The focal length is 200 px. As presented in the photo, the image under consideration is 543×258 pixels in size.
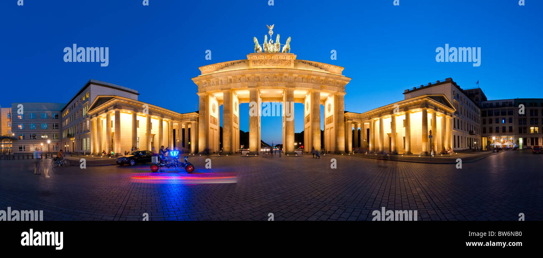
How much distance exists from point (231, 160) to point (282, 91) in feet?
65.0

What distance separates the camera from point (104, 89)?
43.7 metres

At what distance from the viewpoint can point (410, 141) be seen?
3272 centimetres

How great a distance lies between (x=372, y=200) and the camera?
5930 mm

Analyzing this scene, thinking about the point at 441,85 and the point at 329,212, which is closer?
the point at 329,212

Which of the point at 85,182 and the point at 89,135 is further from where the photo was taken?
the point at 89,135

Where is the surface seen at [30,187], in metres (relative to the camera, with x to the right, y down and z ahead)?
(-9.69, 2.37, 7.93)

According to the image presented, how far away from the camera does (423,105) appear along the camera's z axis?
98.4 feet

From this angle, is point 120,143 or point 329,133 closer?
point 120,143

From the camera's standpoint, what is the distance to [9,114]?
68.8m

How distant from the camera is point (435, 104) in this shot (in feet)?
105

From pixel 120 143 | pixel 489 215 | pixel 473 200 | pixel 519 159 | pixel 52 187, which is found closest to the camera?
pixel 489 215

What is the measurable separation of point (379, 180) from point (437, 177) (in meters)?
3.53

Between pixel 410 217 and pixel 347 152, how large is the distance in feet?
119

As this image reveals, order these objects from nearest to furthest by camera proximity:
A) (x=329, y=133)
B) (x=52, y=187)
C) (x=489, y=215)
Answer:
1. (x=489, y=215)
2. (x=52, y=187)
3. (x=329, y=133)

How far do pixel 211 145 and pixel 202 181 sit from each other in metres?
30.0

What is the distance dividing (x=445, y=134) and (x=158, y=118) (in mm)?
56220

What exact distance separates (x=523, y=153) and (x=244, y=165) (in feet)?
173

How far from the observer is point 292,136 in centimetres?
3400

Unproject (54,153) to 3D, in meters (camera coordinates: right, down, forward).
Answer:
(-55.64, 6.31, 50.50)

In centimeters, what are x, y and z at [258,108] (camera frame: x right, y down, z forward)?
(-230, -357, 3444)

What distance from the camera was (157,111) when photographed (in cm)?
3944

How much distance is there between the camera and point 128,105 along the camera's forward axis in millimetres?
33469
